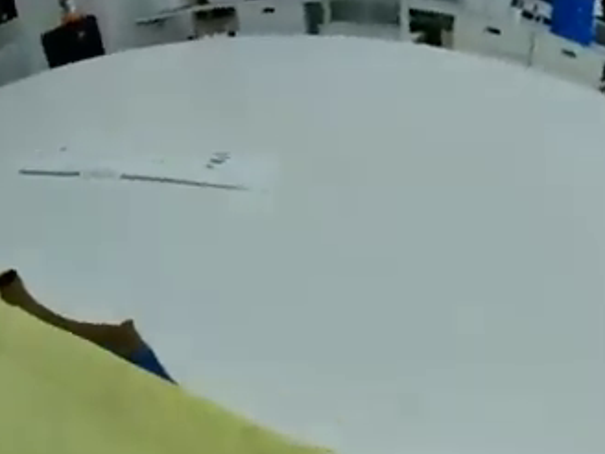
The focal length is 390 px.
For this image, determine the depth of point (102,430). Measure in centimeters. 12.0 centimeters.
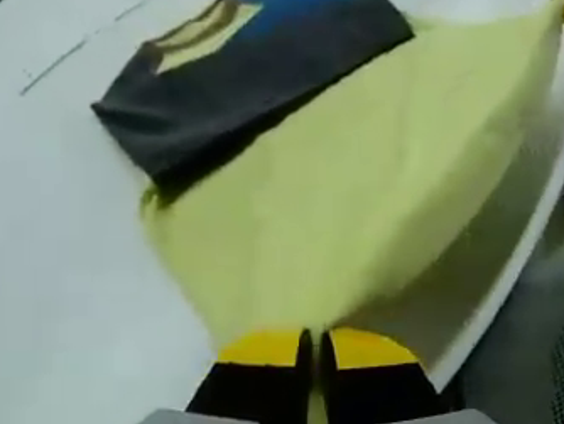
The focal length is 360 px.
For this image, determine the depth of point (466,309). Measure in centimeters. 22.1 centimeters.
